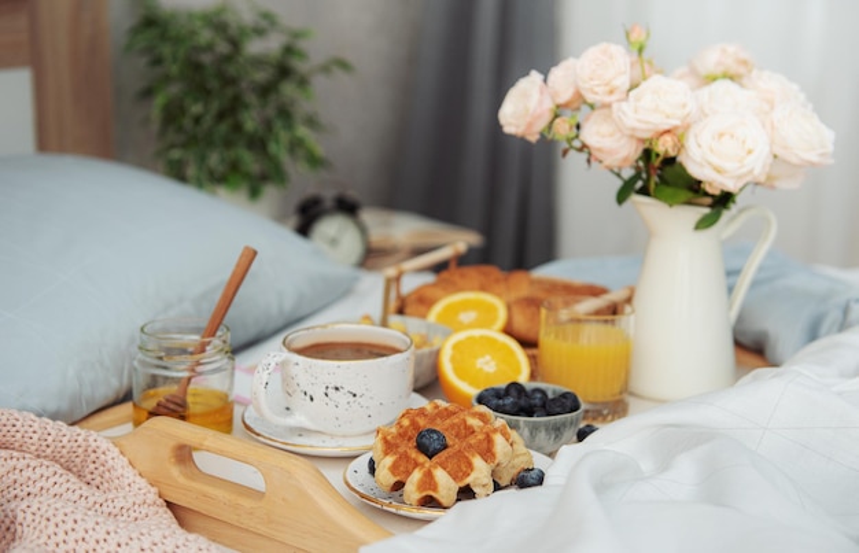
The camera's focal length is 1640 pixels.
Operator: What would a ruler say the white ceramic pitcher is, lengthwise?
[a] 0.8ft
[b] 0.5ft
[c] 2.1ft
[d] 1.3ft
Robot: [b] 0.5ft
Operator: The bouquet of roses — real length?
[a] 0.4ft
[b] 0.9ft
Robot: [b] 0.9ft
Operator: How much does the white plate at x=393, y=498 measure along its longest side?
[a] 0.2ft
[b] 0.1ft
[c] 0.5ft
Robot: [c] 0.5ft
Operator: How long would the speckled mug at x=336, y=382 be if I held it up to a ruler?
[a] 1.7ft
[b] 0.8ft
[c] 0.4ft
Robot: [c] 0.4ft
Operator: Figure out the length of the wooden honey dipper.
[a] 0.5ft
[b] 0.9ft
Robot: [a] 0.5ft
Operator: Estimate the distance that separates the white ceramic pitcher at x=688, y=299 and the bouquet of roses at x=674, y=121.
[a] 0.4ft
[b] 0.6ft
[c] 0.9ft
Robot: [b] 0.6ft
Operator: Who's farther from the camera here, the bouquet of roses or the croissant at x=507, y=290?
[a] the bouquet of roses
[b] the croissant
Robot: [b] the croissant
